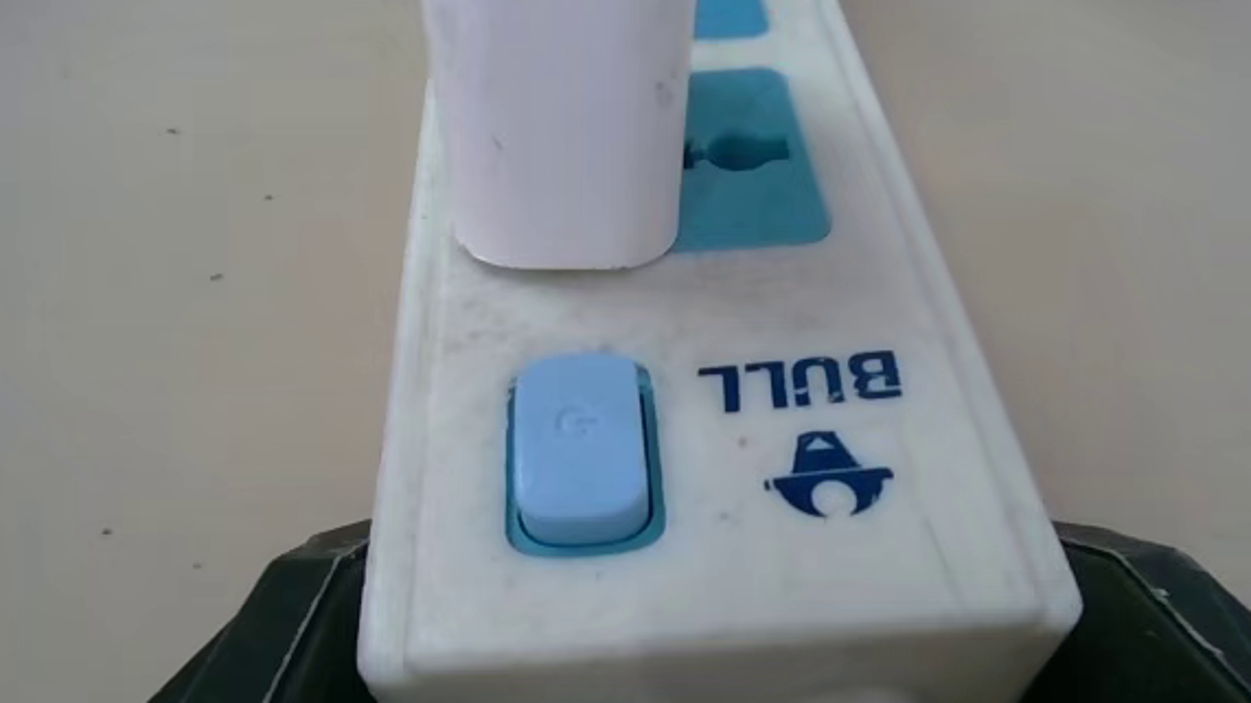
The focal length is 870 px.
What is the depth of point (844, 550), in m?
0.068
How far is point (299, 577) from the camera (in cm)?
7.7
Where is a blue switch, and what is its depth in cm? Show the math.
Location: (577, 410)
Opposite edges: (512, 456), (646, 444)
Size in the image = sqrt((646 - 512)^2 + (456 - 444)^2) = 135 px
Actual size: about 1.1 cm
Depth = focal length * actual size / size in the image = 870 * 1.1 / 135 = 7.1 cm
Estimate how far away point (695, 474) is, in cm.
7.3
